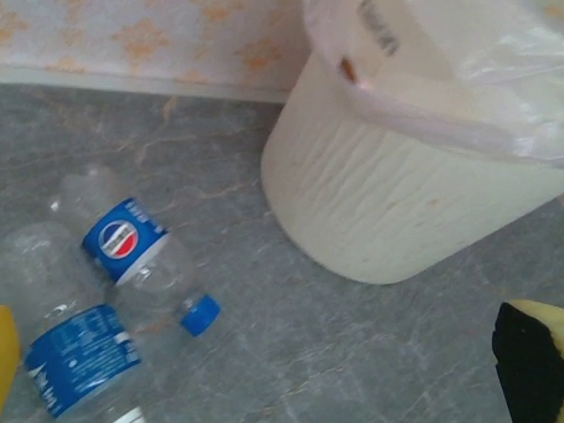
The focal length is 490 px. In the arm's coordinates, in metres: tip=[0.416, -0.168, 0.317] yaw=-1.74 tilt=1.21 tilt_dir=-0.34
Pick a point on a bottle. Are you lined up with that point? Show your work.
Bottle: at (82, 360)
Spot straight below the gripper: below the picture
Gap right in the picture ≈ -0.014 m
Gap up in the picture ≈ 0.063 m
Picture right, in the arm's axes = (cos(yaw), sin(yaw)) = (cos(-1.74), sin(-1.74)) = (-0.168, -0.986)
Picture up, in the arm's axes = (-sin(yaw), cos(yaw)) = (0.986, -0.168)
Move = gap right × picture right + gap up × picture up = -0.014 × (-0.168, -0.986) + 0.063 × (0.986, -0.168) = (0.064, 0.003) m
Goal = tip + move = (0.416, -0.168) + (0.064, 0.003) = (0.480, -0.165) m
Length of the move = √(0.064² + 0.003²) = 0.064 m
Lined up (within 0.02 m)? 0.064 ≥ 0.02, so no
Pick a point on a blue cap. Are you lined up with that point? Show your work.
Blue cap: at (206, 310)
Spot straight below the gripper: below the picture
Gap right in the picture ≈ 0.070 m
Gap up in the picture ≈ 0.115 m
Picture right, in the arm's axes = (cos(yaw), sin(yaw)) = (cos(-1.74), sin(-1.74)) = (-0.168, -0.986)
Picture up, in the arm's axes = (-sin(yaw), cos(yaw)) = (0.986, -0.168)
Move = gap right × picture right + gap up × picture up = 0.070 × (-0.168, -0.986) + 0.115 × (0.986, -0.168) = (0.102, -0.088) m
Goal = tip + move = (0.416, -0.168) + (0.102, -0.088) = (0.518, -0.256) m
Length of the move = √(0.102² + (-0.088)²) = 0.135 m
Lined up (within 0.02 m)? 0.135 ≥ 0.02, so no
